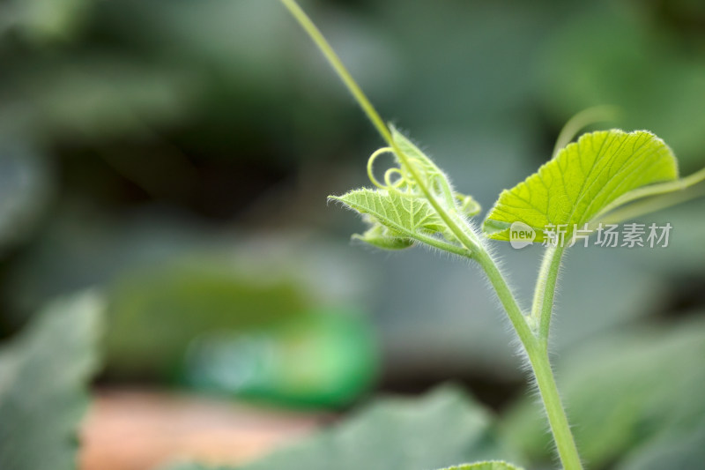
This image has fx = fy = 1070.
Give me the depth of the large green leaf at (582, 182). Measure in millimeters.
The large green leaf at (582, 182) sits about 228 mm away.
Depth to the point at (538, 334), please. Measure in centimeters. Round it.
23 cm from the camera.
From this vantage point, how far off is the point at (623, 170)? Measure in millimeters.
Somewhere near 232 mm.
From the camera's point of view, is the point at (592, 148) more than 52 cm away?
No.
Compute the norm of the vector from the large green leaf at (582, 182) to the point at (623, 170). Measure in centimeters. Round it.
Just about 1 cm.
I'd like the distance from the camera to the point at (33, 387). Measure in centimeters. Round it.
About 32 cm.
